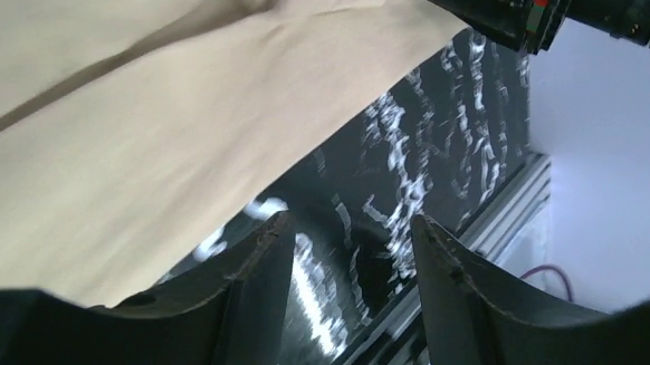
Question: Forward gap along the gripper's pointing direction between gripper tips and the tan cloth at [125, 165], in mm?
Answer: 59 mm

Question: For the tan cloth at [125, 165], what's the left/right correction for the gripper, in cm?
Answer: Left: 11.6 cm

